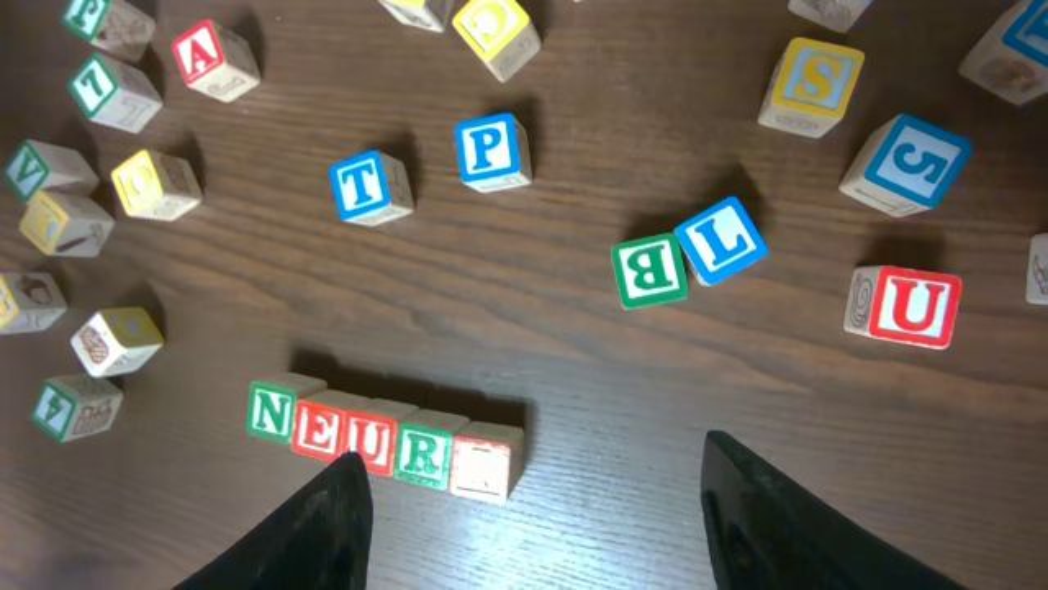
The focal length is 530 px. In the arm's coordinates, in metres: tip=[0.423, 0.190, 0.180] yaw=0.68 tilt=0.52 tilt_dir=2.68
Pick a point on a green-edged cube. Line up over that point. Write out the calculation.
Green-edged cube: at (645, 259)
Going straight down, the gripper lands at: (604, 375)
Offset right in the image ≈ 0.021 m
Offset up in the image ≈ 0.056 m
Image right, in the arm's axes = (cos(yaw), sin(yaw)) = (cos(0.68), sin(0.68)) = (0.778, 0.629)
Image up, in the arm's axes = (-sin(yaw), cos(yaw)) = (-0.629, 0.778)
Move = offset right × image right + offset up × image up = 0.021 × (0.778, 0.629) + 0.056 × (-0.629, 0.778) = (-0.019, 0.057) m
Target = tip + move = (0.423, 0.190) + (-0.019, 0.057) = (0.404, 0.247) m
Length of the move = √((-0.019)² + 0.057²) = 0.060 m
Lined up before moving (within 0.02 m)? 0.060 ≥ 0.02, so no
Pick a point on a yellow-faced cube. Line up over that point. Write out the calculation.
Yellow-faced cube: at (158, 189)
Going straight down, the gripper lands at: (604, 375)
Offset right in the image ≈ -0.253 m
Offset up in the image ≈ 0.102 m
Image right, in the arm's axes = (cos(yaw), sin(yaw)) = (cos(0.68), sin(0.68)) = (0.778, 0.629)
Image up, in the arm's axes = (-sin(yaw), cos(yaw)) = (-0.629, 0.778)
Move = offset right × image right + offset up × image up = -0.253 × (0.778, 0.629) + 0.102 × (-0.629, 0.778) = (-0.261, -0.080) m
Target = tip + move = (0.423, 0.190) + (-0.261, -0.080) = (0.162, 0.110) m
Length of the move = √((-0.261)² + (-0.080)²) = 0.273 m
Lined up before moving (within 0.02 m)? 0.273 ≥ 0.02, so no
